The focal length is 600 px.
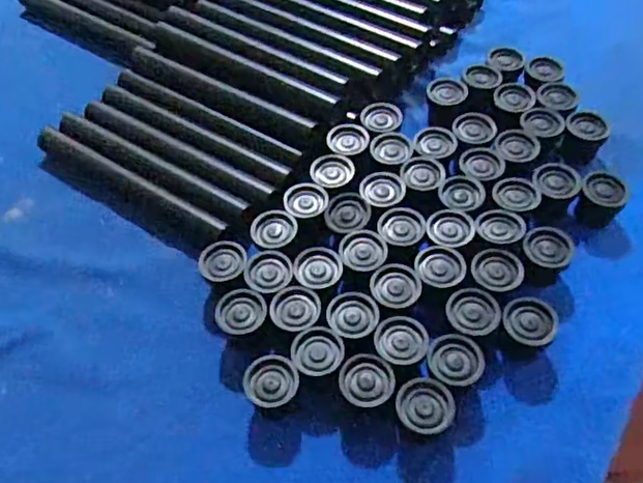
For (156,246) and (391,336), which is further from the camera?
(156,246)

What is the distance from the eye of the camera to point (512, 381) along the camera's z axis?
0.415 meters

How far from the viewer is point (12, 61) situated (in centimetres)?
66.5

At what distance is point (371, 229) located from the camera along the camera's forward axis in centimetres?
45.5

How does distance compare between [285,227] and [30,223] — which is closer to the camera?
[285,227]

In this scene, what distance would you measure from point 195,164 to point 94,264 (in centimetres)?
11.9

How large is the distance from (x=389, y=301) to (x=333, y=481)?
0.124 metres

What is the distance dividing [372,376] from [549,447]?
12.2 centimetres

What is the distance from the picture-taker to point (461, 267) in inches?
17.03

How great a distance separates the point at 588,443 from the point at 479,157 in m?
0.225

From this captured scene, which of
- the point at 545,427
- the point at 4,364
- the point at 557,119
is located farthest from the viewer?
the point at 557,119

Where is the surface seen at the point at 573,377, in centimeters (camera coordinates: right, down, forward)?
(17.1, 9.3, 41.6)

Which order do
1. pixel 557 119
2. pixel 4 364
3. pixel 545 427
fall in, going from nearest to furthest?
pixel 545 427, pixel 4 364, pixel 557 119

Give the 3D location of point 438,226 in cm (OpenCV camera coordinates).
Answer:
(8.8, -1.1, 45.5)

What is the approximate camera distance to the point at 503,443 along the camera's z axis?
39.1 cm

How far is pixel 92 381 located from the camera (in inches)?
16.81

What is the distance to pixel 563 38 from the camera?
1.947 ft

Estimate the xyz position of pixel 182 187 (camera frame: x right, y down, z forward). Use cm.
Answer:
(-11.5, -4.5, 49.9)

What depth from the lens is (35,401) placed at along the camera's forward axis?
42.0 cm

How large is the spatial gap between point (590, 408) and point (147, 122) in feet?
1.390

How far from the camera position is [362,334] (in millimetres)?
406

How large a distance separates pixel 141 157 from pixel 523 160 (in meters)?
0.319

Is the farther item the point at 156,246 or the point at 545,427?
the point at 156,246
